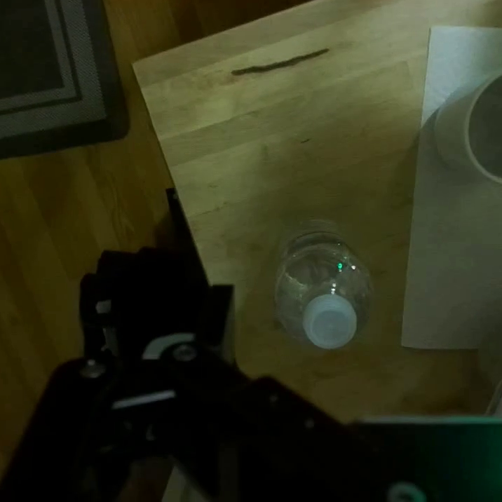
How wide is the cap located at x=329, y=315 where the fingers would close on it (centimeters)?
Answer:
roughly 2.8 cm
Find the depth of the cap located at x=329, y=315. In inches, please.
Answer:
roughly 10.5 in
